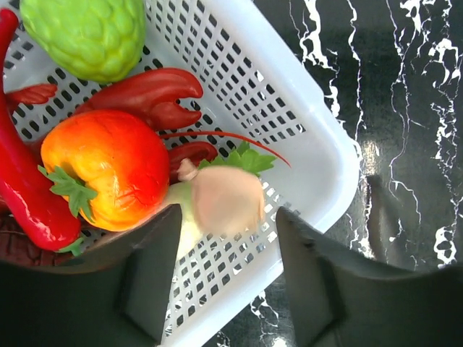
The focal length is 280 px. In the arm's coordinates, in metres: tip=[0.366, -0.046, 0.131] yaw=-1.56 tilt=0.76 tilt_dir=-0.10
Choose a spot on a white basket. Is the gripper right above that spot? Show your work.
White basket: at (318, 144)
Where the gripper would land: (223, 198)
Gap right in the picture ≈ 0.056 m
Gap up in the picture ≈ 0.036 m
Picture right, in the arm's axes = (cos(yaw), sin(yaw)) = (cos(-1.56), sin(-1.56)) = (0.011, -1.000)
Picture up, in the arm's axes = (-sin(yaw), cos(yaw)) = (1.000, 0.011)
Move = gap right × picture right + gap up × picture up = 0.056 × (0.011, -1.000) + 0.036 × (1.000, 0.011) = (0.037, -0.056) m
Goal = tip + move = (0.366, -0.046) + (0.037, -0.056) = (0.403, -0.102) m
Distance to move = √(0.037² + (-0.056)²) = 0.067 m
Lined up (within 0.02 m)? 0.067 ≥ 0.02, so no
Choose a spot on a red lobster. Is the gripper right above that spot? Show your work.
Red lobster: at (145, 94)
Where the gripper would land: (223, 198)
Gap right in the picture ≈ -0.055 m
Gap up in the picture ≈ 0.072 m
Picture right, in the arm's axes = (cos(yaw), sin(yaw)) = (cos(-1.56), sin(-1.56)) = (0.011, -1.000)
Picture up, in the arm's axes = (-sin(yaw), cos(yaw)) = (1.000, 0.011)
Move = gap right × picture right + gap up × picture up = -0.055 × (0.011, -1.000) + 0.072 × (1.000, 0.011) = (0.071, 0.056) m
Goal = tip + move = (0.366, -0.046) + (0.071, 0.056) = (0.437, 0.010) m
Distance to move = √(0.071² + 0.056²) = 0.090 m
Lined up (within 0.02 m)? 0.090 ≥ 0.02, so no
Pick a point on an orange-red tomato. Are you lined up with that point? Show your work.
Orange-red tomato: at (105, 166)
Where the gripper would land: (223, 198)
Gap right in the picture ≈ -0.069 m
Gap up in the picture ≈ 0.023 m
Picture right, in the arm's axes = (cos(yaw), sin(yaw)) = (cos(-1.56), sin(-1.56)) = (0.011, -1.000)
Picture up, in the arm's axes = (-sin(yaw), cos(yaw)) = (1.000, 0.011)
Move = gap right × picture right + gap up × picture up = -0.069 × (0.011, -1.000) + 0.023 × (1.000, 0.011) = (0.022, 0.069) m
Goal = tip + move = (0.366, -0.046) + (0.022, 0.069) = (0.388, 0.023) m
Distance to move = √(0.022² + 0.069²) = 0.072 m
Lined up (within 0.02 m)? 0.072 ≥ 0.02, so no
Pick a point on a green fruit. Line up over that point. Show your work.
Green fruit: at (83, 32)
Where the gripper would land: (223, 198)
Gap right in the picture ≈ -0.086 m
Gap up in the picture ≈ 0.102 m
Picture right, in the arm's axes = (cos(yaw), sin(yaw)) = (cos(-1.56), sin(-1.56)) = (0.011, -1.000)
Picture up, in the arm's axes = (-sin(yaw), cos(yaw)) = (1.000, 0.011)
Move = gap right × picture right + gap up × picture up = -0.086 × (0.011, -1.000) + 0.102 × (1.000, 0.011) = (0.101, 0.087) m
Goal = tip + move = (0.366, -0.046) + (0.101, 0.087) = (0.467, 0.041) m
Distance to move = √(0.101² + 0.087²) = 0.133 m
Lined up before the move (within 0.02 m)? 0.133 ≥ 0.02, so no
